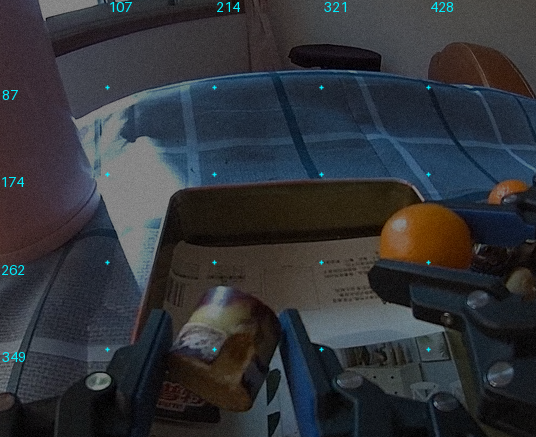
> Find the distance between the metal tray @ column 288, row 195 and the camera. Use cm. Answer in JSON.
{"value_cm": 19.6}
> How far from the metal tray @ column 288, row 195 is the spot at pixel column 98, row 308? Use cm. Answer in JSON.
{"value_cm": 13.2}
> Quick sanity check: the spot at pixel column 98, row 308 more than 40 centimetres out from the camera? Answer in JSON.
{"value": false}
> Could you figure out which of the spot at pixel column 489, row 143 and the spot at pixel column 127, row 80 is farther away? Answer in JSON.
{"value": "spot at pixel column 127, row 80"}
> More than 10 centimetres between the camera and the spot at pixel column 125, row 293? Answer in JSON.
{"value": true}
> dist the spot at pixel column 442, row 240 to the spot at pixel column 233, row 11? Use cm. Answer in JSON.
{"value_cm": 226.5}
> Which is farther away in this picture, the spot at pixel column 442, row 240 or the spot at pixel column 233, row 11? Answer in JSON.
{"value": "spot at pixel column 233, row 11"}
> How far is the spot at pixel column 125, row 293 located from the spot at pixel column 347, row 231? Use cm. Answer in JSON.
{"value_cm": 14.8}
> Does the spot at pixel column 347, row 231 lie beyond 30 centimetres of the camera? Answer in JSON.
{"value": false}
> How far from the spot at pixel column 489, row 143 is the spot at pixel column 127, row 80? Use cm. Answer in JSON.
{"value_cm": 128.5}
